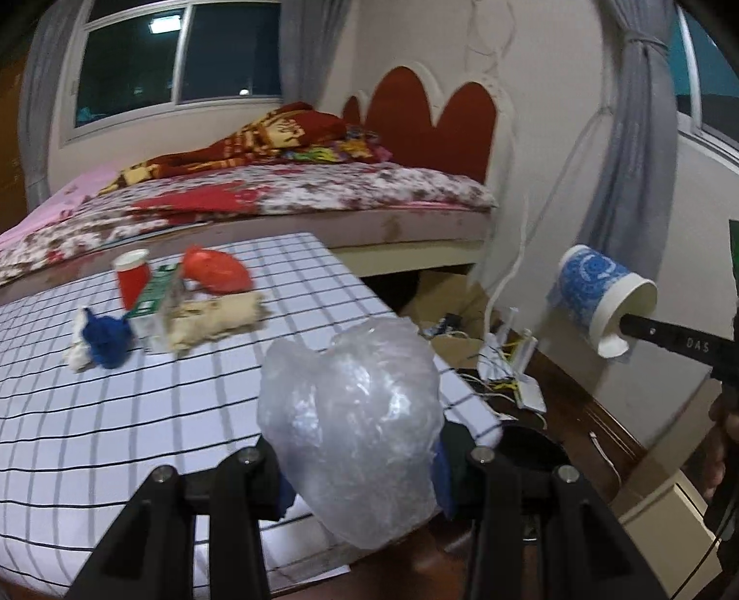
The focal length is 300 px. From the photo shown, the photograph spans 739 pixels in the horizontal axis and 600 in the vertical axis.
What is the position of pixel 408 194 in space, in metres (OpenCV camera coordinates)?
(0.111, -0.304, 0.815)

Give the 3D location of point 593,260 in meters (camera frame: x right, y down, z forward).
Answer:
(0.186, -0.037, 0.196)

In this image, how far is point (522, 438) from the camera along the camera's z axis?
47.3 centimetres

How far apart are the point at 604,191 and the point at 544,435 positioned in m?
0.59

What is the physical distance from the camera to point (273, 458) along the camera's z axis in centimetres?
7.8

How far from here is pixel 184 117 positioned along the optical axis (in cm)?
138.3

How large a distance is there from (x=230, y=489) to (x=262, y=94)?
2267 mm

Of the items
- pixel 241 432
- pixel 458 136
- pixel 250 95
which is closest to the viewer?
pixel 241 432

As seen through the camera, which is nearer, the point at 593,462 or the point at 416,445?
the point at 416,445

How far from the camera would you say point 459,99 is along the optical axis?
38.19 inches

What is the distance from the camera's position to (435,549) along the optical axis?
43.6 cm

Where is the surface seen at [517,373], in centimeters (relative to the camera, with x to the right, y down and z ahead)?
(48.7, 23.2, 87.3)

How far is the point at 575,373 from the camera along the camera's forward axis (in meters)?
0.81

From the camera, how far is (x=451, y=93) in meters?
1.01

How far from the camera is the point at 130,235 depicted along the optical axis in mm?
472

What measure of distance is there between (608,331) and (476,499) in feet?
0.74

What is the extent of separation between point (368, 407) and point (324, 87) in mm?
2256

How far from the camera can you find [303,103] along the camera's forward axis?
147.3 centimetres

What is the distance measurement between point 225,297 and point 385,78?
1.62 meters

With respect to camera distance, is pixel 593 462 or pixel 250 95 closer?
pixel 593 462

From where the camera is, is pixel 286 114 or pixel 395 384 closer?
pixel 395 384

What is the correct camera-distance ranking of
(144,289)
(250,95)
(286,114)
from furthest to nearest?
(250,95)
(286,114)
(144,289)

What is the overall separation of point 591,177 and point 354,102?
5.116 ft
